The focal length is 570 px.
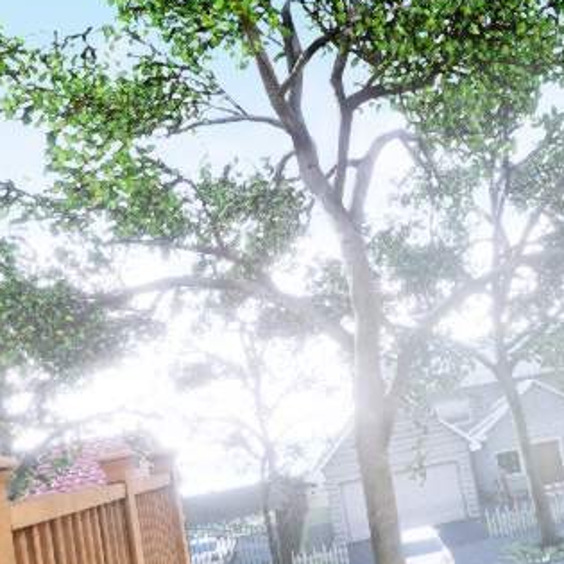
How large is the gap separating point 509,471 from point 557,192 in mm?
17371

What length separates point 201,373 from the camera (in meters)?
23.6

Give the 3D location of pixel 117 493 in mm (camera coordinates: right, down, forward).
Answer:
(-720, 961, 2637)

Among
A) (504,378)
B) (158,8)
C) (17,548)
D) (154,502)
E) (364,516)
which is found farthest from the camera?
(364,516)

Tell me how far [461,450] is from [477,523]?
9.89ft

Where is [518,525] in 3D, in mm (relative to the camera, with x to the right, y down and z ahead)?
(8863, 9180, 19282)

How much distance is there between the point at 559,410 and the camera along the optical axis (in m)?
26.7

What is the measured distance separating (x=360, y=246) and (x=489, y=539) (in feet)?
51.4

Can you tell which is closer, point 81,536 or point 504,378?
point 81,536

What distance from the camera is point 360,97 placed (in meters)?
8.94

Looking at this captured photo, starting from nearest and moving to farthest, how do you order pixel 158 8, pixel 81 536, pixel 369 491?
pixel 81 536 < pixel 369 491 < pixel 158 8

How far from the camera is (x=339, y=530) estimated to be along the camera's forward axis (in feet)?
70.5

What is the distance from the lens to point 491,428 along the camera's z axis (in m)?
26.8

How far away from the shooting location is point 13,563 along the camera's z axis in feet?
5.66

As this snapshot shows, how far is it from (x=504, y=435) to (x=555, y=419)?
2.93 m

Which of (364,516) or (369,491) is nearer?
(369,491)

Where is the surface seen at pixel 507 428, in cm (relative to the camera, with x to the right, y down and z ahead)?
(1139, 740, 2672)

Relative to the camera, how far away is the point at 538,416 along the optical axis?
87.8 feet

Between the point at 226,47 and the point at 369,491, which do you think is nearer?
the point at 369,491

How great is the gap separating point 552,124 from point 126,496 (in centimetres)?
1328

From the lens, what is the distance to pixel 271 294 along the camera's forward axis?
33.5 feet

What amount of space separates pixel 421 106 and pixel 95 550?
7000mm

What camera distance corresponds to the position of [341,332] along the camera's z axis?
9.01m
